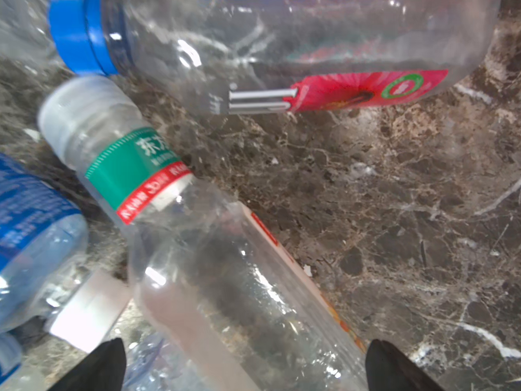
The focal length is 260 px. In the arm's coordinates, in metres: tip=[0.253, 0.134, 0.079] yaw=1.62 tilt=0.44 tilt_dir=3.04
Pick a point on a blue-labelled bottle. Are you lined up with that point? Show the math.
Blue-labelled bottle: pixel (250, 37)
Spot straight below the gripper: (232, 288)
Error right in the image: about 0.004 m
Error up in the image: about 0.109 m
Image right, in the arm's axes = (cos(yaw), sin(yaw)) = (cos(1.62), sin(1.62)) = (-0.049, 0.999)
Image up, in the arm's axes = (-sin(yaw), cos(yaw)) = (-0.999, -0.049)
Move = error right * image right + error up * image up = 0.004 * (-0.049, 0.999) + 0.109 * (-0.999, -0.049) = (-0.109, -0.001) m
New position = tip + move = (0.253, 0.134) + (-0.109, -0.001) = (0.144, 0.133) m
Distance to move = sqrt((-0.109)^2 + (-0.001)^2) = 0.109 m
Lined up (within 0.02 m)? 0.109 >= 0.02, so no
